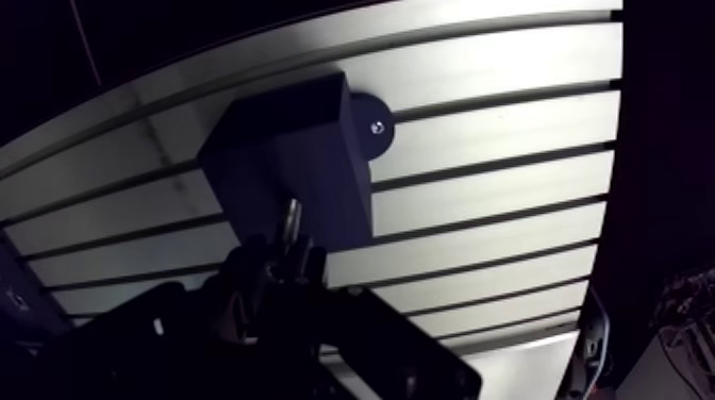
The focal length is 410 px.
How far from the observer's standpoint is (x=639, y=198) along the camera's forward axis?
142.9 cm

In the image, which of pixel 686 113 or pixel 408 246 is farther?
pixel 686 113

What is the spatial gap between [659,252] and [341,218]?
6.973 ft

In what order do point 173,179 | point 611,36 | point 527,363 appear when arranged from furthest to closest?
1. point 527,363
2. point 173,179
3. point 611,36

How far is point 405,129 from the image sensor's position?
259 millimetres

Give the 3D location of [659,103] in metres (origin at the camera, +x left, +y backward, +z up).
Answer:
(-1.130, -1.156, 0.397)

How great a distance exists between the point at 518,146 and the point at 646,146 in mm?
1448

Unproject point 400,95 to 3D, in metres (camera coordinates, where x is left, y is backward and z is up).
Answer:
(-0.029, -0.244, 0.072)

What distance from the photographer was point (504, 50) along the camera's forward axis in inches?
8.76

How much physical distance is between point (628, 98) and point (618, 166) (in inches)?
11.48

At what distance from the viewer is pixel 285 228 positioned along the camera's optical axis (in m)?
0.186

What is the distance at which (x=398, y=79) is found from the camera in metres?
0.238

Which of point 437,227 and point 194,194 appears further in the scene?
point 437,227

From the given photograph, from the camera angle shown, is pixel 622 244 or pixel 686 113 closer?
pixel 686 113

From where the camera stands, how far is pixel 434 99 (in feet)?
0.804

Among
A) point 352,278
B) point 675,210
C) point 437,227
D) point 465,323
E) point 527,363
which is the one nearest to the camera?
point 437,227

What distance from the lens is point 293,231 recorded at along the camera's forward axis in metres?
0.187

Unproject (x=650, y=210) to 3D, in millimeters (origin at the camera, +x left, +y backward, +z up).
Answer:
(-1330, -1469, 4)

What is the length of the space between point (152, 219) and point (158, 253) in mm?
40

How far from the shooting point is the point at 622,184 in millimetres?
1381

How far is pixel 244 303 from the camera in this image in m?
0.142

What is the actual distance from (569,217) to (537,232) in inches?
1.20

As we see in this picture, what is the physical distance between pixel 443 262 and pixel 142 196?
0.825 feet
